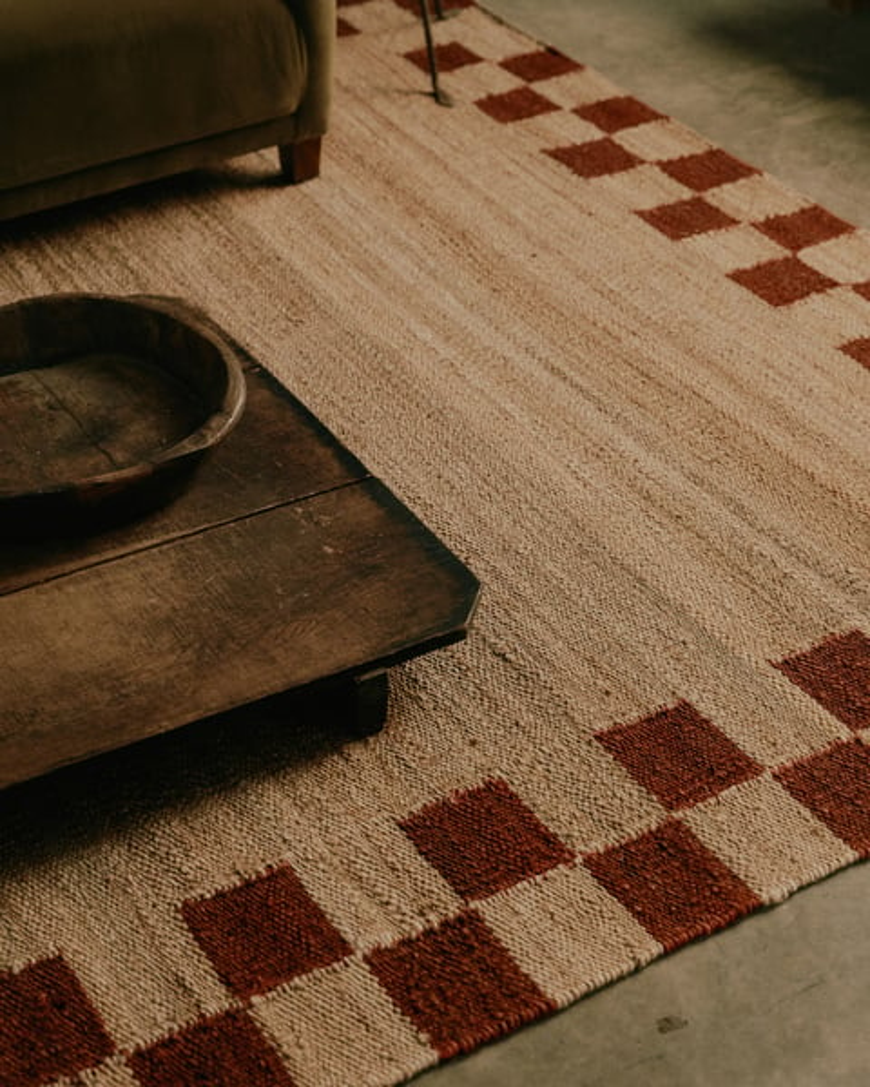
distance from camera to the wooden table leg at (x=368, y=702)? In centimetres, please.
214.6

